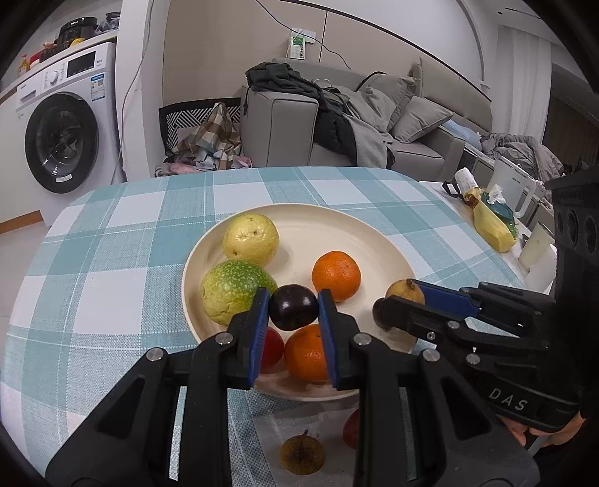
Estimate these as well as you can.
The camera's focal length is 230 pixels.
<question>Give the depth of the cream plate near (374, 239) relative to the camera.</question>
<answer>9.0 in</answer>
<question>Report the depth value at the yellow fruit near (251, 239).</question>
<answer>6.7 in</answer>
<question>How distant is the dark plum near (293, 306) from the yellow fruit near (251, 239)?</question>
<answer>3.0 in</answer>
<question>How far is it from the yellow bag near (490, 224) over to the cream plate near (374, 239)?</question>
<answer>18.9 in</answer>
